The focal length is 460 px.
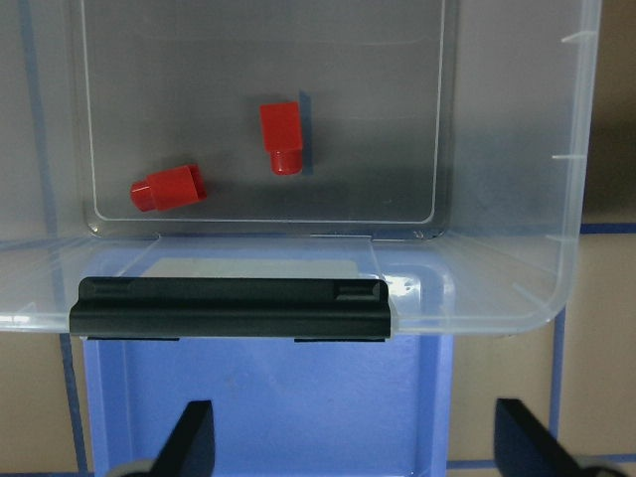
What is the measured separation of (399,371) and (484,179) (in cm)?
20.2

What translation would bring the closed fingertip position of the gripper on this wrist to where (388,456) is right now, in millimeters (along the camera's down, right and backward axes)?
(159, 54, -296)

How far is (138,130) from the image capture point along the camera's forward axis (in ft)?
1.32

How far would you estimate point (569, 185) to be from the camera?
0.25 metres

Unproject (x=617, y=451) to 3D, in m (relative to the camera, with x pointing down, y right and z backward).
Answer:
(0.216, 0.299, -0.462)

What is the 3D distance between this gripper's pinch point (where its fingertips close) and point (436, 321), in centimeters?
11.4

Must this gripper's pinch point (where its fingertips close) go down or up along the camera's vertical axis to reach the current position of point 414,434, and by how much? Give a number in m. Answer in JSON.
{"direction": "down", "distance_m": 0.136}

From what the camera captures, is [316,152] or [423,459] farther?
[423,459]

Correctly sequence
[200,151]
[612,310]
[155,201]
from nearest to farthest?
[155,201]
[200,151]
[612,310]

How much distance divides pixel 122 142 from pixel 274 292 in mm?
236

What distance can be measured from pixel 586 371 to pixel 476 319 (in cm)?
26.6

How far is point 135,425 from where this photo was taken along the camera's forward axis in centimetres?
44.8

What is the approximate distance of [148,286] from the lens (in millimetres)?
261

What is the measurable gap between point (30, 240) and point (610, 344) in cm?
55.4

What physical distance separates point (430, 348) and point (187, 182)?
10.38 inches

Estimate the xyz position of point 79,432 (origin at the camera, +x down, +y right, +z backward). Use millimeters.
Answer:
(193, -239, -453)

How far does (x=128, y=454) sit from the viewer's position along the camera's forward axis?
45.0cm

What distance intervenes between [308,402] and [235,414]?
0.07 meters

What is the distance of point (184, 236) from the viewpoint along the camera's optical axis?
41.7 centimetres

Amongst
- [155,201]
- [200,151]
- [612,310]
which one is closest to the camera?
[155,201]

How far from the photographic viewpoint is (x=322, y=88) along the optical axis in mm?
400

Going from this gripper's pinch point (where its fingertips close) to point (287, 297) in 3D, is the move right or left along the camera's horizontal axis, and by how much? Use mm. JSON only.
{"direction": "left", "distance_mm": 31}

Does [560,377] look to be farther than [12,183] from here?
Yes

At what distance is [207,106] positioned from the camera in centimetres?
40.1

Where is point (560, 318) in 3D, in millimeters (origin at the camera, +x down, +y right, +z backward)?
(77, 227, -437)

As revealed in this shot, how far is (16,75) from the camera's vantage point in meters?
0.39
